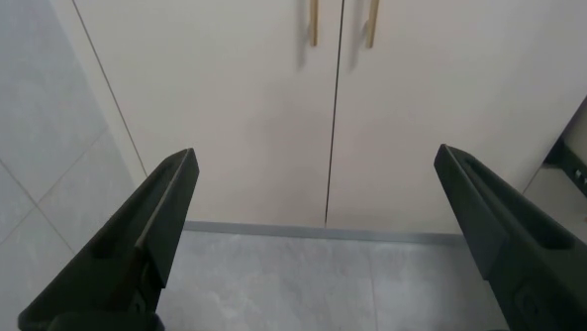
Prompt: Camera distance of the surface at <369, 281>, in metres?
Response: Estimated at 0.778 m.

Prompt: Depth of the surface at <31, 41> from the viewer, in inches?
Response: It's roughly 17.3 in from the lens.

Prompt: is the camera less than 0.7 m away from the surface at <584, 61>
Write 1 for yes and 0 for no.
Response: 1

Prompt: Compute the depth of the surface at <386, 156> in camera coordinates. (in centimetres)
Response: Estimated at 62.1 cm.

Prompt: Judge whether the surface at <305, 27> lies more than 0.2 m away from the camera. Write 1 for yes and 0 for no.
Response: 1

